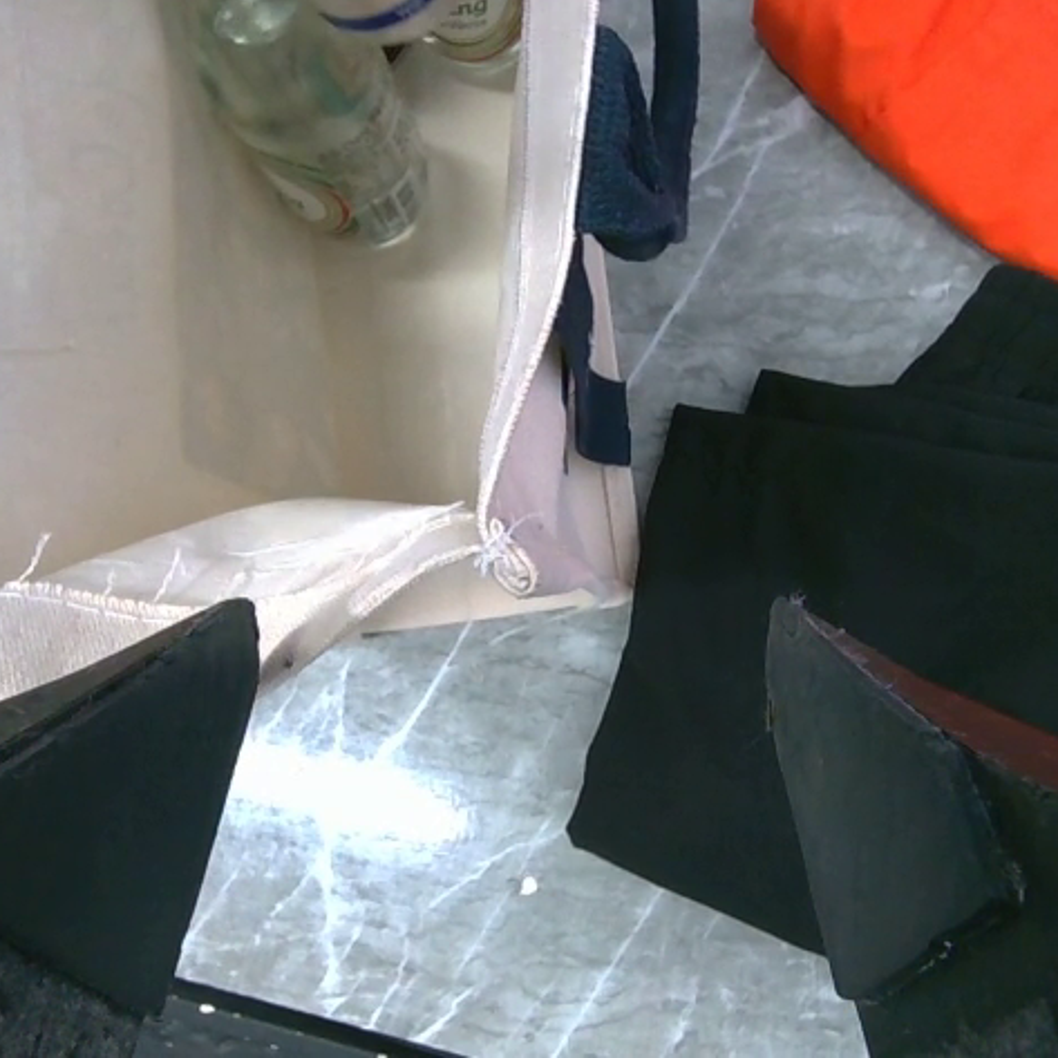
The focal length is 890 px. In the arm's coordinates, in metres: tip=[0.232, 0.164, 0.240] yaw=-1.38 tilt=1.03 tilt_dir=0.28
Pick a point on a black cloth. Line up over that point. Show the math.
Black cloth: at (1009, 520)
Going straight down, the gripper lands at: (611, 641)
Gap right in the image ~ 0.152 m
Gap up in the image ~ 0.045 m
Image right, in the arm's axes = (cos(yaw), sin(yaw)) = (cos(-1.38), sin(-1.38)) = (0.190, -0.982)
Image up, in the arm's axes = (-sin(yaw), cos(yaw)) = (0.982, 0.190)
Move = gap right * image right + gap up * image up = 0.152 * (0.190, -0.982) + 0.045 * (0.982, 0.190) = (0.073, -0.141) m
Target = tip + move = (0.232, 0.164) + (0.073, -0.141) = (0.305, 0.023) m
Distance to move = sqrt(0.073**2 + (-0.141)**2) = 0.159 m
Lined up before moving (within 0.02 m)? 0.159 >= 0.02, so no
